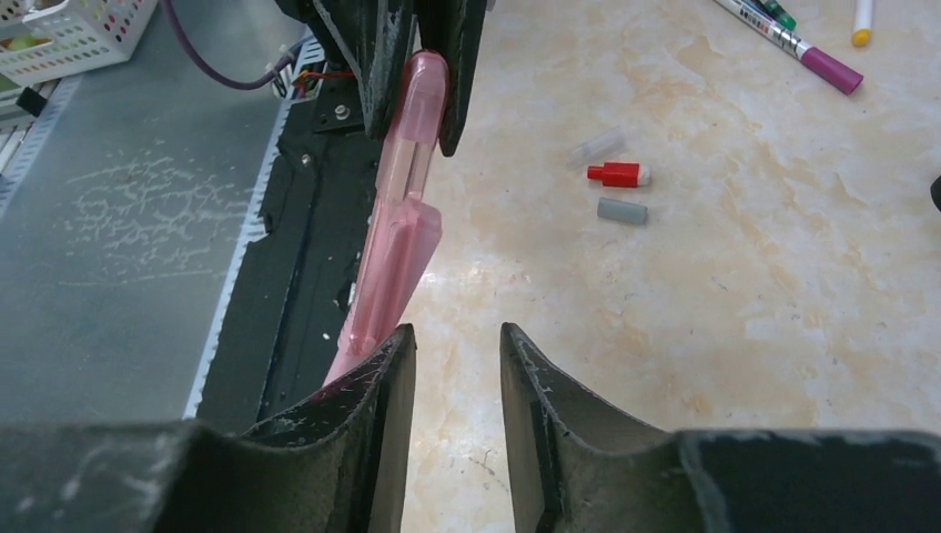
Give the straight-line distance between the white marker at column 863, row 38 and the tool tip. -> 361 mm.
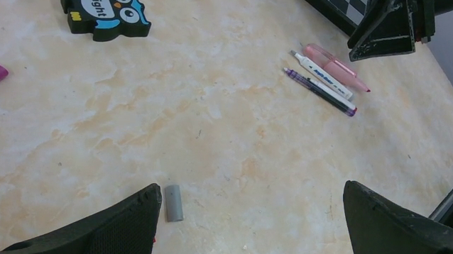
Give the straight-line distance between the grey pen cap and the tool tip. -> 134 mm.
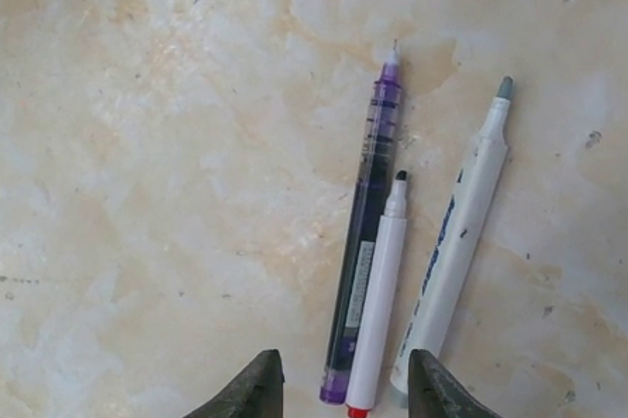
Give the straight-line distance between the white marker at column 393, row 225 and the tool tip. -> 66 mm.
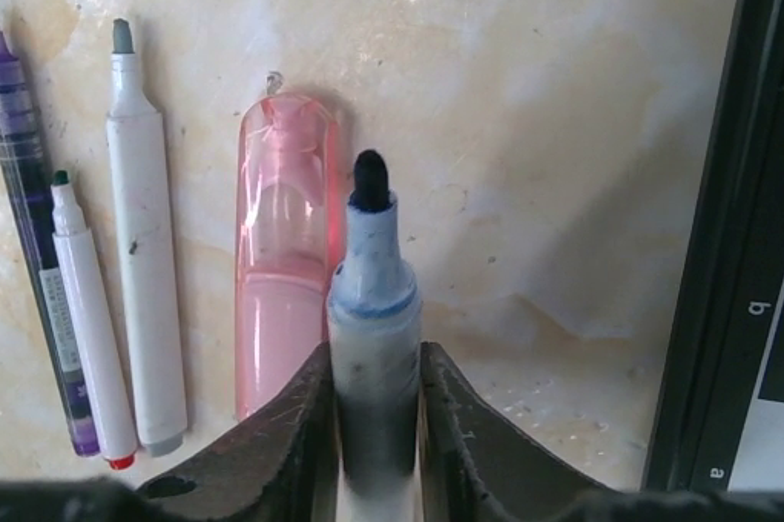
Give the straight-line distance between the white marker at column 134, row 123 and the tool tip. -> 75 mm.
